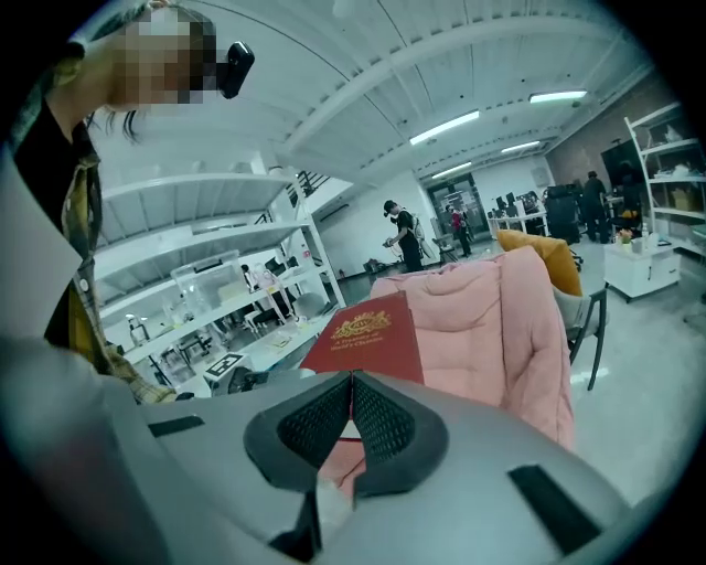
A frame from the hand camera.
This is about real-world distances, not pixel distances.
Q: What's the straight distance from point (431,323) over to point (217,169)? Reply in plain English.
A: Close to 3.69 metres.
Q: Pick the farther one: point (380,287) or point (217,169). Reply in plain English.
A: Point (217,169), I'd say.
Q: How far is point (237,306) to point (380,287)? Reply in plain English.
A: Around 0.81 metres, point to point.
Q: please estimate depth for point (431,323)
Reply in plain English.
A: About 0.58 metres from the camera.
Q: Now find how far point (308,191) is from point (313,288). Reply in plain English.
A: Around 3.92 metres.
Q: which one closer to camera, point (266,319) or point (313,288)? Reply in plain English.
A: That's point (313,288).
